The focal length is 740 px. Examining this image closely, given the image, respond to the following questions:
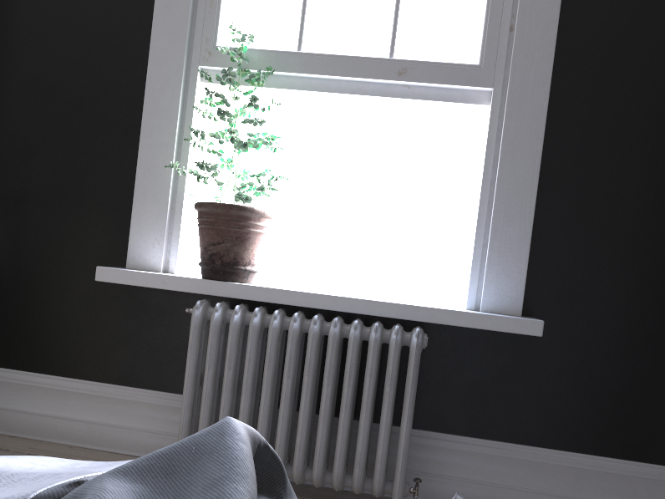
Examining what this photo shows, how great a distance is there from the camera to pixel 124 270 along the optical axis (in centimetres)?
334

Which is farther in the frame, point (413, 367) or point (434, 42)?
point (434, 42)

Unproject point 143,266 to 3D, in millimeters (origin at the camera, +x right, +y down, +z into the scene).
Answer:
(-897, 80, 3491)

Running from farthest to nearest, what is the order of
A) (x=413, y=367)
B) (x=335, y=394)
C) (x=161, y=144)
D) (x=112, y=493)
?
1. (x=161, y=144)
2. (x=335, y=394)
3. (x=413, y=367)
4. (x=112, y=493)

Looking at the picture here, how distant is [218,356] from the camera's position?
3281 millimetres

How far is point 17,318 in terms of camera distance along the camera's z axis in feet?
12.2

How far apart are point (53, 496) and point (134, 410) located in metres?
2.93

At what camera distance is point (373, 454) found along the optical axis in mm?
3429

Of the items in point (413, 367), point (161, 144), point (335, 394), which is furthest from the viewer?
point (161, 144)

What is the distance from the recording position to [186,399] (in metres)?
3.18

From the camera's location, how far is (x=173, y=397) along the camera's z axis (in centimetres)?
358

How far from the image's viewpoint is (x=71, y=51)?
373cm

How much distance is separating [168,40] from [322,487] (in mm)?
2218

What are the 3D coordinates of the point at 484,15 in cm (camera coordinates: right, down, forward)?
(68, -103, 337)

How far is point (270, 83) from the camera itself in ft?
11.6

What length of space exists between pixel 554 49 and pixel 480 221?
801 mm

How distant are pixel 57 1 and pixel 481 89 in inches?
84.5

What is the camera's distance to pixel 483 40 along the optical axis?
3.37 metres

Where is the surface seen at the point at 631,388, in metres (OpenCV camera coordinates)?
(1.33, 0.62, 3.32)

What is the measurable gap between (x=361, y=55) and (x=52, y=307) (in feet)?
6.42

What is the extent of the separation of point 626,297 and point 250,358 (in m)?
1.69

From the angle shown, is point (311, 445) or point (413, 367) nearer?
point (413, 367)
